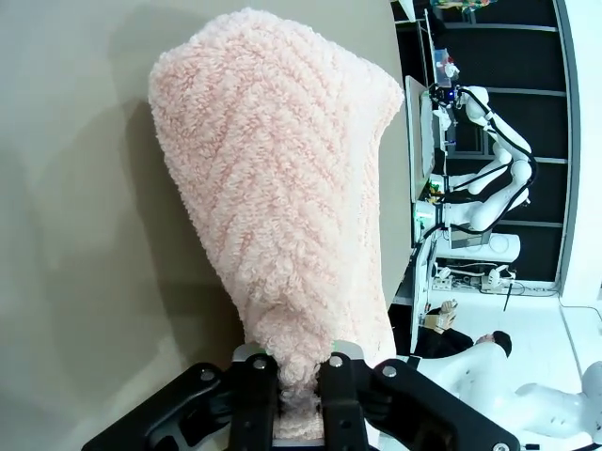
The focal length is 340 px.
<question>i need the depth for the towel at (282, 206)
1: 0.10 m 2: 0.20 m</question>
<answer>1</answer>
<question>Distance from camera to the surface at (386, 205) minus distance to the surface at (196, 58): what is it?
1: 0.43 m 2: 0.63 m</question>
<answer>1</answer>
<question>how far between the towel at (282, 206) and the surface at (500, 311)
1: 2.99 m 2: 1.97 m 3: 4.54 m</question>
<answer>3</answer>
<question>If I'm looking through this camera, how far away is the surface at (542, 335)?
1: 0.70 m 2: 3.15 m 3: 1.48 m 4: 6.70 m</question>
<answer>2</answer>
<question>Compute the norm of the vector from the surface at (548, 296) to the surface at (196, 58).
1: 3.15 m 2: 1.99 m 3: 7.95 m 4: 5.01 m</question>
<answer>4</answer>
<question>Checking: how far is the surface at (577, 270) from my camera right now?
1: 0.94 m 2: 3.34 m 3: 1.77 m 4: 6.30 m</question>
<answer>2</answer>
<question>What distance is the surface at (548, 296) from the camera at?
1: 14.56 m 2: 7.32 m 3: 3.68 m 4: 1.85 m</question>
<answer>3</answer>
